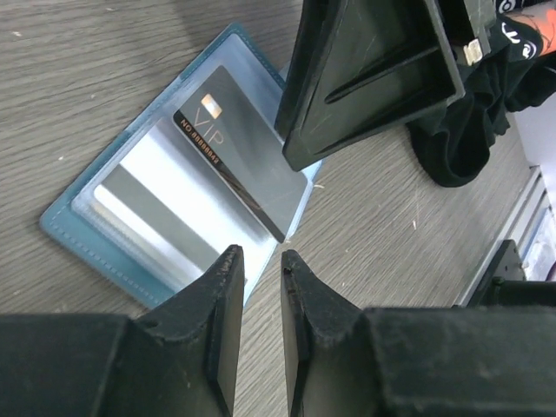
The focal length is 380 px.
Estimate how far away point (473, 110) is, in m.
0.368
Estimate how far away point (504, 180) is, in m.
0.492
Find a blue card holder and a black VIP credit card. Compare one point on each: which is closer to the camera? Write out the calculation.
Blue card holder: at (70, 229), depth ≈ 14.8 cm
Black VIP credit card: at (219, 121), depth ≈ 19.5 cm
Depths: 14.8 < 19.5
Closer: blue card holder
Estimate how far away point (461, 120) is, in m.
0.358
